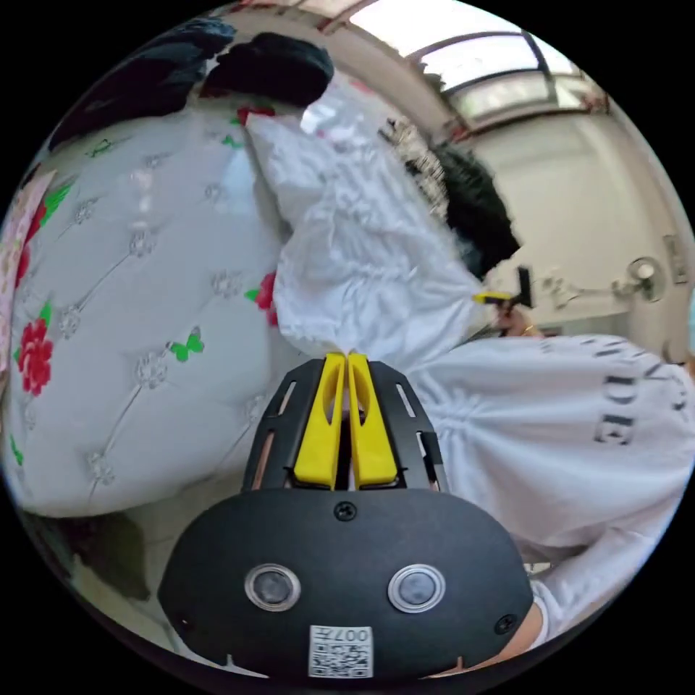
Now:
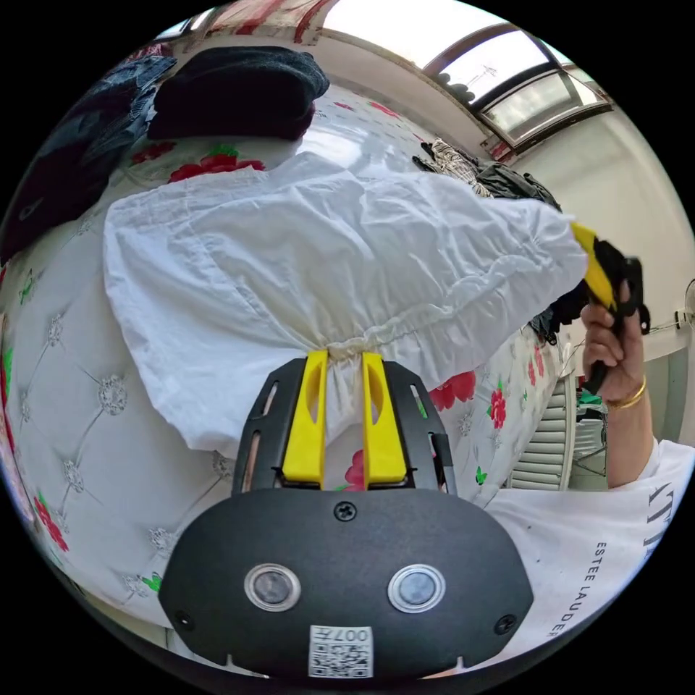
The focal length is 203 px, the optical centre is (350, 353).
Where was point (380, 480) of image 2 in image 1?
on the gripper
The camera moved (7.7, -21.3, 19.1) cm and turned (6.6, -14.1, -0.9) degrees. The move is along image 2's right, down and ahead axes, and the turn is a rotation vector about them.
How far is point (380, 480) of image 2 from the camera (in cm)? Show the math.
Match in image 1: it moves with the camera, so can't triangulate
Estimated depth: about 6.1 cm
